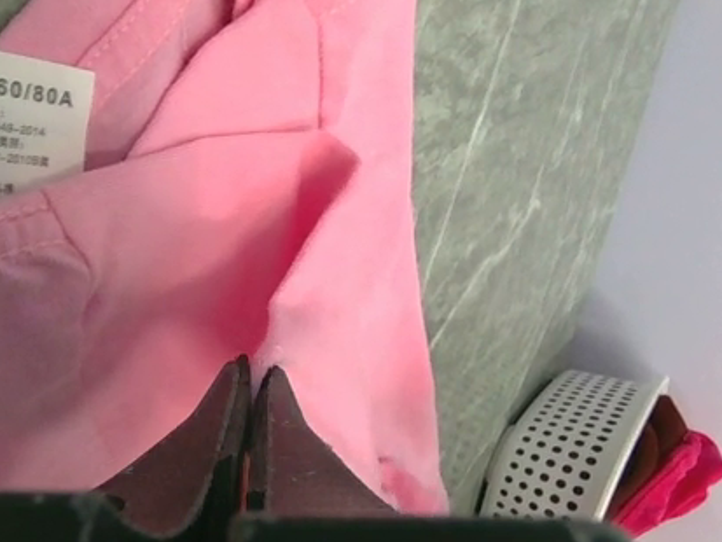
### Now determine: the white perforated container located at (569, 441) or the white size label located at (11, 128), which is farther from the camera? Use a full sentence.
Of the white perforated container located at (569, 441) and the white size label located at (11, 128), the camera is farther from the white perforated container.

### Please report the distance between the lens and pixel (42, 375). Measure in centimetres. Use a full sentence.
Pixel (42, 375) has a depth from the camera of 12.6 centimetres.

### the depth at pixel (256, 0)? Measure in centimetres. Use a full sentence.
Judging by eye, pixel (256, 0) is 15.3 centimetres from the camera.

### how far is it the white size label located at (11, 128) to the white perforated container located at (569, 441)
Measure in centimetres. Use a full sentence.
The actual distance between the white size label located at (11, 128) and the white perforated container located at (569, 441) is close to 48.4 centimetres.

